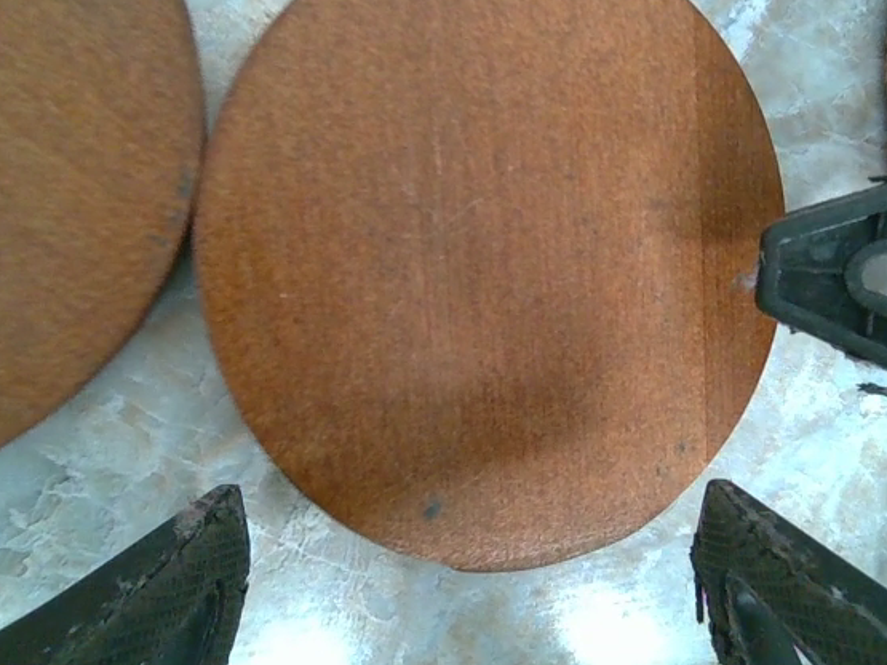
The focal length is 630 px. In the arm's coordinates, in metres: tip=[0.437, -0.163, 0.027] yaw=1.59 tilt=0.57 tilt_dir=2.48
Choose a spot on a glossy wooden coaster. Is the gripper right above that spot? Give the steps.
Glossy wooden coaster: at (491, 194)
Going straight down, the gripper lands at: (450, 497)
Offset right in the image ~ 0.007 m
Offset up in the image ~ 0.050 m
Image right, in the arm's axes = (cos(yaw), sin(yaw)) = (cos(1.59), sin(1.59)) = (-0.019, 1.000)
Image up, in the arm's axes = (-sin(yaw), cos(yaw)) = (-1.000, -0.019)
Move = offset right * image right + offset up * image up = 0.007 * (-0.019, 1.000) + 0.050 * (-1.000, -0.019) = (-0.050, 0.006) m
Target = tip + move = (0.437, -0.163) + (-0.050, 0.006) = (0.387, -0.157) m
Distance to move = sqrt((-0.050)**2 + 0.006**2) = 0.050 m
Lined up (within 0.02 m)? 0.050 >= 0.02, so no
